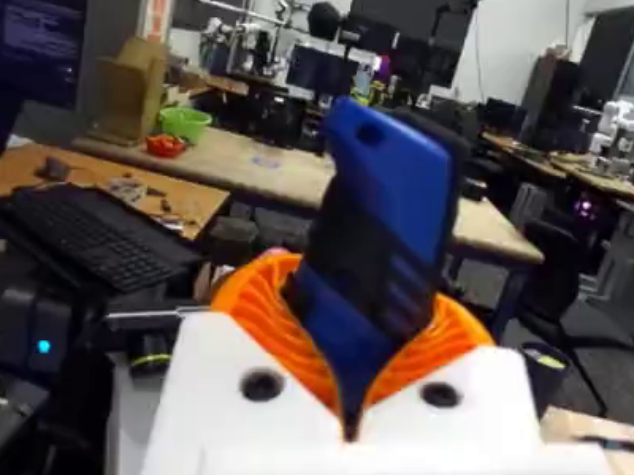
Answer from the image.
closest to cam between the point at 149,92 and the point at 574,181?
(1) the point at 574,181
(2) the point at 149,92
2
Which is nearer to us in this shot, the point at 595,228 or the point at 568,136?
(1) the point at 595,228
(2) the point at 568,136
1
So how far away from us is the point at 574,86 in this picture?
(1) 607 cm
(2) 428 cm
1
whats closer to the camera the point at 94,116 or the point at 514,165
(1) the point at 94,116
(2) the point at 514,165
1
Between the point at 149,92 and the point at 574,181, how far is it?
(1) 331 cm
(2) 1244 cm
(3) 642 cm
(4) 2411 cm
1
How far does the point at 574,86 sit from the point at 94,116?
(1) 533 cm
(2) 176 cm
(3) 307 cm
1
In three-dimensional space, how far apart are the point at 568,136 and the point at 595,228?
(1) 615 cm
(2) 1038 cm
(3) 364 cm
(4) 216 cm
4
